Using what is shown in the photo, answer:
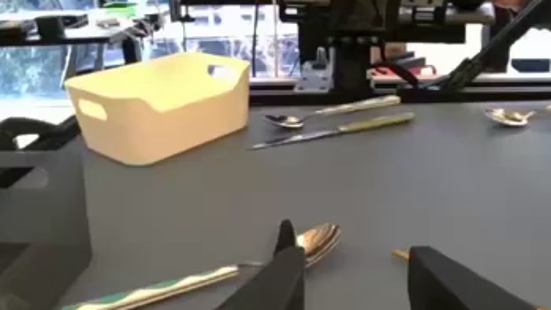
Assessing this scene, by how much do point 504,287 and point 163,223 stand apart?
0.921 ft

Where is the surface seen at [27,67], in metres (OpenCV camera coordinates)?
(-1.594, -0.561, 3.414)

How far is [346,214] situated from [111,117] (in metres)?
0.269

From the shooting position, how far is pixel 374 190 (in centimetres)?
48.2

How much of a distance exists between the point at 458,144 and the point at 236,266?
32.2cm

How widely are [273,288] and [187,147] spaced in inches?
20.29

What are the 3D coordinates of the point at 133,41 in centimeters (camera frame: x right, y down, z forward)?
(-63.0, -50.0, 234.3)

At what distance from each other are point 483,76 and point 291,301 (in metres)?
0.765

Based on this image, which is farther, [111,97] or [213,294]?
[111,97]

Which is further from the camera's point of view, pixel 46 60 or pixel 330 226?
pixel 46 60

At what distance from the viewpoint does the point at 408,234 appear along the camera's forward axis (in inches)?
16.05

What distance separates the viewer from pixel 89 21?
7.401 feet

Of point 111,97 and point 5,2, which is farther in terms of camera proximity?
point 5,2

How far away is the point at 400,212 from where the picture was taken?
1.446ft

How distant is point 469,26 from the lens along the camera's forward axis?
3.533 ft

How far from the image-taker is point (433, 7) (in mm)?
568

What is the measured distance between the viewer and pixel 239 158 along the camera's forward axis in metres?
0.575

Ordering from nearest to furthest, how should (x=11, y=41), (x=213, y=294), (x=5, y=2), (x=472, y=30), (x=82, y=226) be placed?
(x=213, y=294) → (x=82, y=226) → (x=472, y=30) → (x=11, y=41) → (x=5, y=2)

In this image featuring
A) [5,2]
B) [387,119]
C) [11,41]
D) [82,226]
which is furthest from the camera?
[5,2]

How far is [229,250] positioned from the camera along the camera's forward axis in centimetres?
40.6

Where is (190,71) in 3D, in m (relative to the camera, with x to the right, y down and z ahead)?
(-0.110, -0.107, 0.678)

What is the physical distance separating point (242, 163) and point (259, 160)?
20 millimetres

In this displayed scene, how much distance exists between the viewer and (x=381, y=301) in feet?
1.099
